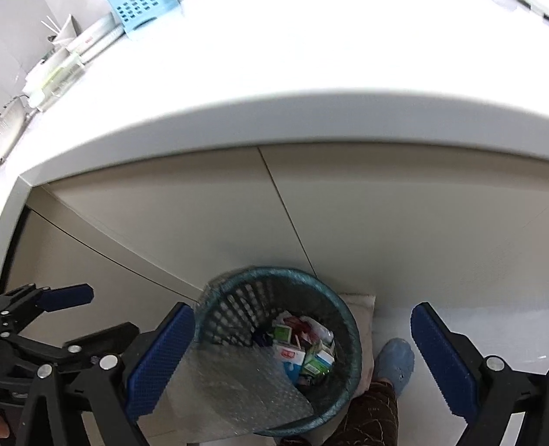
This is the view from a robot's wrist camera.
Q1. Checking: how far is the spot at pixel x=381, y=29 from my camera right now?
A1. 15.7 centimetres

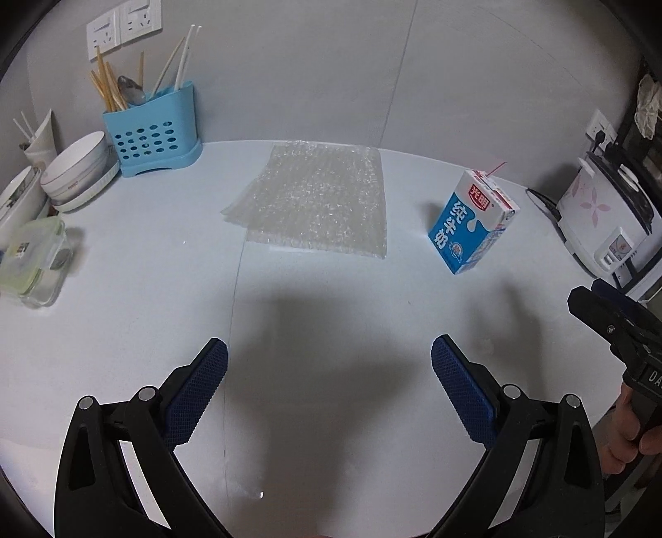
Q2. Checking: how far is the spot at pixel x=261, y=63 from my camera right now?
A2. 28.2 centimetres

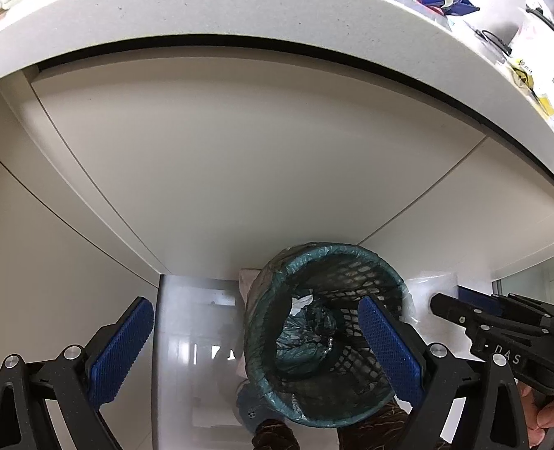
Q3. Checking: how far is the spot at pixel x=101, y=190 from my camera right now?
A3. 25.8 centimetres

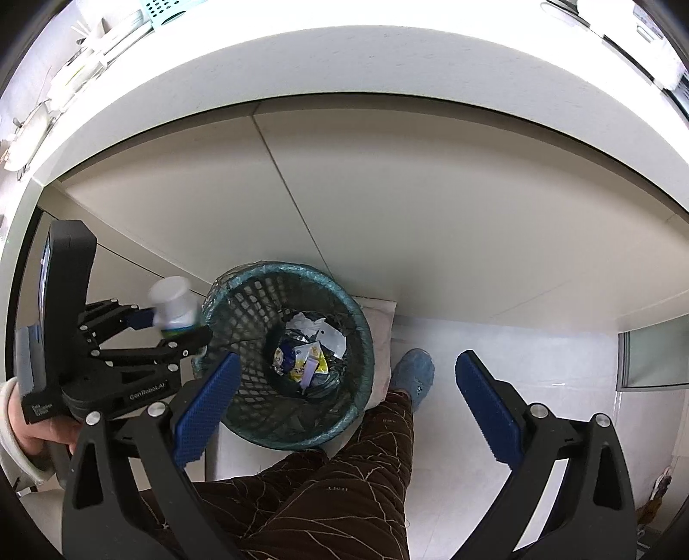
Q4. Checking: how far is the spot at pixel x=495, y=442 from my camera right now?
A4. 6.6 centimetres

